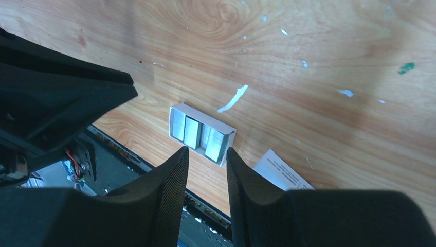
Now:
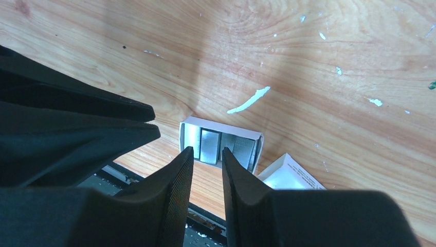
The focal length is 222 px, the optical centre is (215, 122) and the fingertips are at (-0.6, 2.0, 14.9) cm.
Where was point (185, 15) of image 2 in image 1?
[177, 30]
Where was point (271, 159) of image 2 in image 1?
[259, 156]
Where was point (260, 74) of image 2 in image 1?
[238, 74]
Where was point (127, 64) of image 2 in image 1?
[144, 75]
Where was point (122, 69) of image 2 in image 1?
[141, 80]
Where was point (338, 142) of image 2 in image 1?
[317, 137]
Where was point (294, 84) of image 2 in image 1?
[268, 80]
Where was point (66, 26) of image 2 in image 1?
[105, 50]
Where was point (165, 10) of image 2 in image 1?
[163, 28]
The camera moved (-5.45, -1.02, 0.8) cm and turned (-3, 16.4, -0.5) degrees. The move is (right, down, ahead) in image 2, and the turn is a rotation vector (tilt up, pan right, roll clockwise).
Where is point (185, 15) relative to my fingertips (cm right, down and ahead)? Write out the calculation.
Match in image 1: (177, 30)
Lens distortion: small
With the camera's turn undone = (177, 30) rotated by (3, -16.4, 0.5) degrees = (105, 5)
Shift in x = 105 − 185 = -80 px
Pixels from centre = 105 − 215 = -110 px
Depth = (focal length × move right − pixels from centre × move ahead) ÷ shift = (222 × (-5.45) − (-110) × 0.8) ÷ (-80) = (-1209.9 − (-88)) ÷ (-80) = -1121.9 ÷ (-80) = 14.0 cm
Right of the camera = (x − centre x) × depth ÷ focal length = (185 − 215) × 14.0 ÷ 222 = -1.9 cm
Down from the camera = (y − centre y) × depth ÷ focal length = (15 − 122) × 14.0 ÷ 222 = -6.7 cm
From the fingertips = (right, down, depth) − fingertips = (-1.9, -6.7, 14.0) − (-0.6, 2.0, 14.9) = (-1.3, -8.7, -0.9) cm
Would the fingertips close on that exact spot? no
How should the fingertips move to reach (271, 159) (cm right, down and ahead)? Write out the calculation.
Match in image 1: (259, 156)
Lens distortion: small
With the camera's turn undone = (259, 156) rotated by (3, -16.4, 0.5) degrees = (195, 144)
Shift in x = 195 − 271 = -76 px
Pixels from centre = 195 − 215 = -20 px
Depth = (focal length × move right − pixels from centre × move ahead) ÷ shift = (222 × (-5.45) − (-20) × 0.8) ÷ (-76) = (-1209.9 − (-16)) ÷ (-76) = -1193.9 ÷ (-76) = 15.7 cm
Right of the camera = (x − centre x) × depth ÷ focal length = (271 − 215) × 15.7 ÷ 222 = 4.0 cm
Down from the camera = (y − centre y) × depth ÷ focal length = (159 − 122) × 15.7 ÷ 222 = 2.6 cm
From the fingertips = (right, down, depth) − fingertips = (4.0, 2.6, 15.7) − (-0.6, 2.0, 14.9) = (4.6, 0.6, 0.8) cm
Would the fingertips close on that exact spot? maybe
